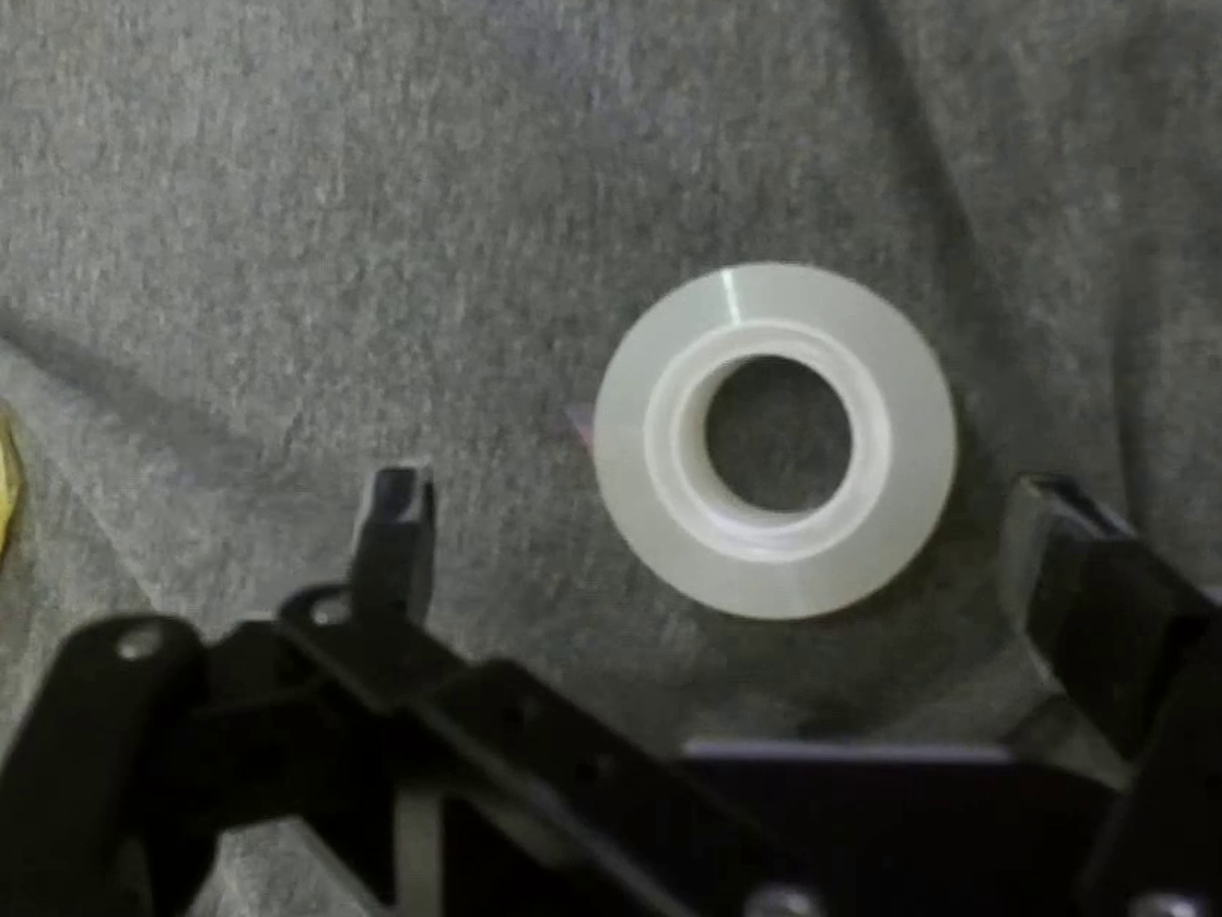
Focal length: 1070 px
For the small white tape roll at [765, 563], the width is 6.1cm.
